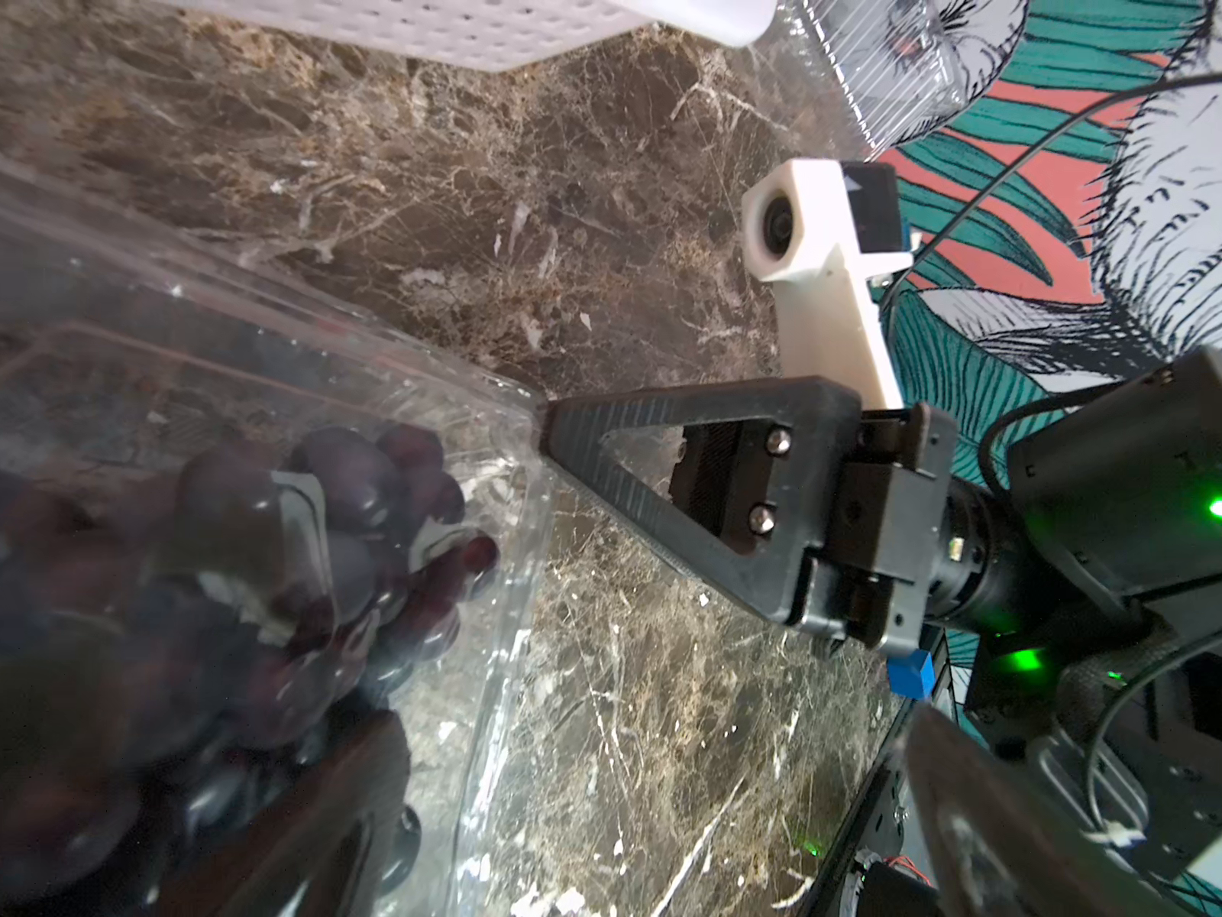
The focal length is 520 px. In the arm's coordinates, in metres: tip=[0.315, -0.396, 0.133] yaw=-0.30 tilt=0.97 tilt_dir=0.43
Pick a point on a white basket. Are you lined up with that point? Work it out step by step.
White basket: pixel (467, 33)
Going straight down, the gripper lands at: (397, 635)
Gap right in the image: about -0.006 m, after correcting for the viewing angle (in raw pixels, the point is right of the landing spot)
Gap up in the image: about 0.177 m
Image right, in the arm's axes = (cos(yaw), sin(yaw)) = (cos(-0.30), sin(-0.30)) = (0.955, -0.296)
Image up, in the arm's axes = (-sin(yaw), cos(yaw)) = (0.296, 0.955)
Move = gap right * image right + gap up * image up = -0.006 * (0.955, -0.296) + 0.177 * (0.296, 0.955) = (0.047, 0.171) m
Target = tip + move = (0.315, -0.396) + (0.047, 0.171) = (0.362, -0.225) m
Distance to move = sqrt(0.047^2 + 0.171^2) = 0.177 m
Lined up (within 0.02 m)? 0.177 >= 0.02, so no
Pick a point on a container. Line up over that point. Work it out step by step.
Container: pixel (222, 371)
Going straight down, the gripper lands at: (397, 635)
Gap right in the image: about -0.052 m
Gap up in the image: about 0.075 m
Image right, in the arm's axes = (cos(yaw), sin(yaw)) = (cos(-0.30), sin(-0.30)) = (0.955, -0.296)
Image up, in the arm's axes = (-sin(yaw), cos(yaw)) = (0.296, 0.955)
Move = gap right * image right + gap up * image up = -0.052 * (0.955, -0.296) + 0.075 * (0.296, 0.955) = (-0.027, 0.087) m
Target = tip + move = (0.315, -0.396) + (-0.027, 0.087) = (0.288, -0.309) m
Distance to move = sqrt((-0.027)^2 + 0.087^2) = 0.091 m
Lined up to begin with (within 0.02 m)? 0.091 >= 0.02, so no
